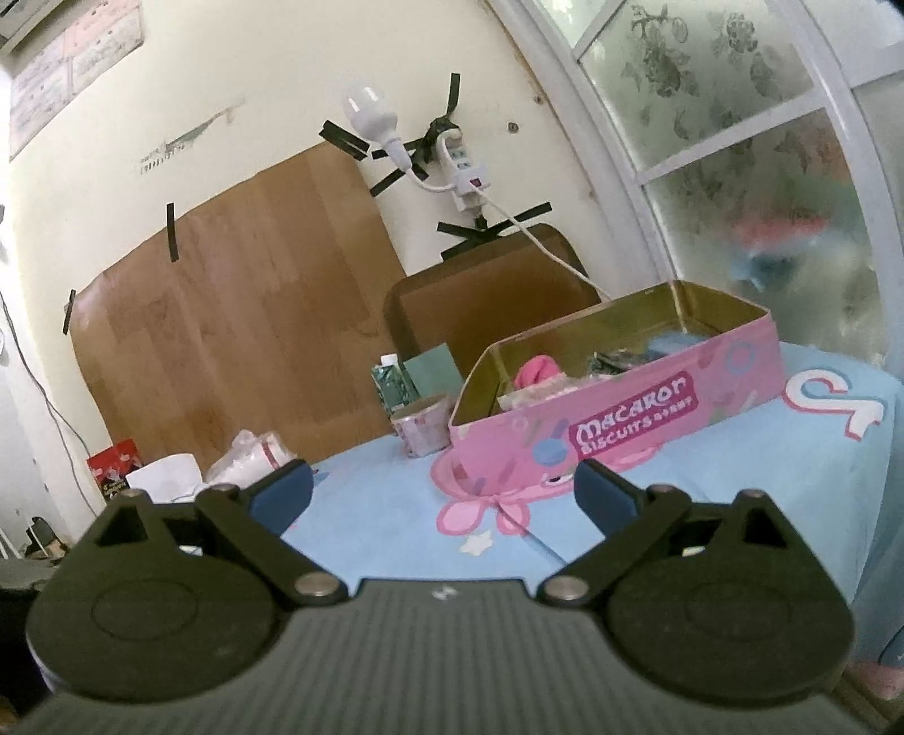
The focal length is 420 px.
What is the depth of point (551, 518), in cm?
27.3
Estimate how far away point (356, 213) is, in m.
0.687
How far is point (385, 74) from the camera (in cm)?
67.7
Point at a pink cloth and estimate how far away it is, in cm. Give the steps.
Pixel: (538, 368)
Edges: (515, 379), (555, 362)
Size in the image = √((555 - 515)² + (379 - 362)²) = 43 px
Real size ≈ 4.9 cm
Depth = focal length · real size / size in the image = 420 · 4.9 / 43 = 47.9 cm
